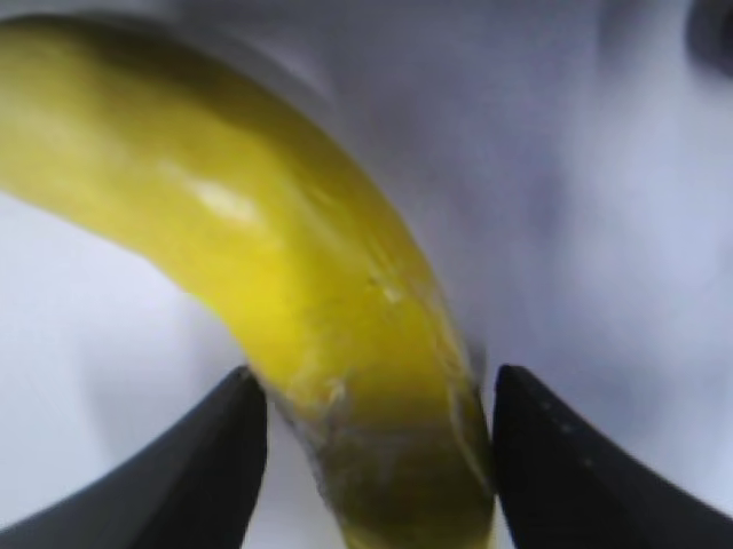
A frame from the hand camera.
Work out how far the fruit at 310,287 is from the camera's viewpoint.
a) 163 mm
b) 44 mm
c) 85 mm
c)
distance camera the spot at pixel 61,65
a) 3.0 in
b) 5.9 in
a)
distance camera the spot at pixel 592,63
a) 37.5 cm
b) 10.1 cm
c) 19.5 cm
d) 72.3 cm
b)
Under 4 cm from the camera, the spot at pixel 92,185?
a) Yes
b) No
b)
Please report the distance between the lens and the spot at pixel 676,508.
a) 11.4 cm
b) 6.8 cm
b)
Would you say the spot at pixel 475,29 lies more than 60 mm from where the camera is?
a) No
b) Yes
b)
